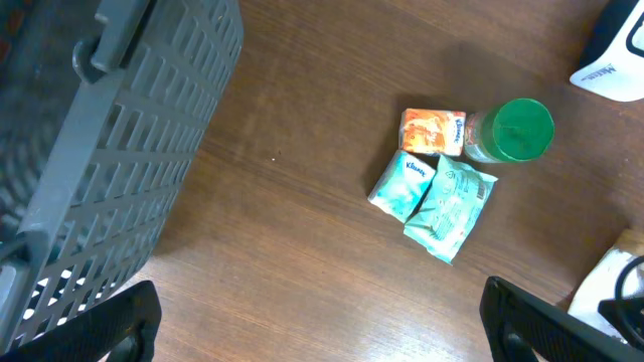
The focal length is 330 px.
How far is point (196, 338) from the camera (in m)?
0.42
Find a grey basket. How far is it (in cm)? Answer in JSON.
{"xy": [106, 186], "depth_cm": 21.1}
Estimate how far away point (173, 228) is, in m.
0.42
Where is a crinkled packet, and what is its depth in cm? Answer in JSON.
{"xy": [439, 226], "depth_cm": 38.4}
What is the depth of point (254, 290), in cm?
42.2
